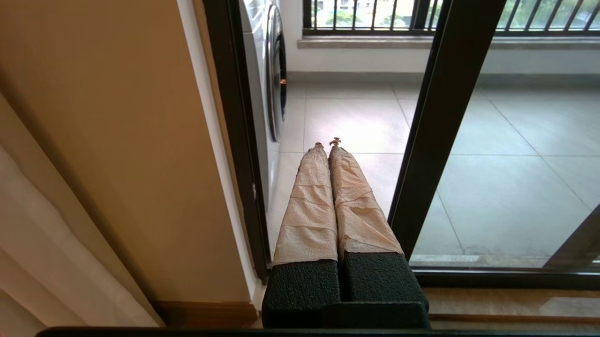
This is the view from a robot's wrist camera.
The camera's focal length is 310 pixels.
- How far from the camera would you say the point at (264, 100) is?
- 853 millimetres
- For my depth test, please say which of the point at (53, 183) and the point at (119, 212) is the farther object.
- The point at (119, 212)
- Where along the depth axis is the point at (5, 274), counting from the camera?
- 415 millimetres
- Estimate the camera's range to the point at (243, 164).
- 598 millimetres
- Compute the depth of the point at (489, 146) in camera coordinates.
- 1481 millimetres
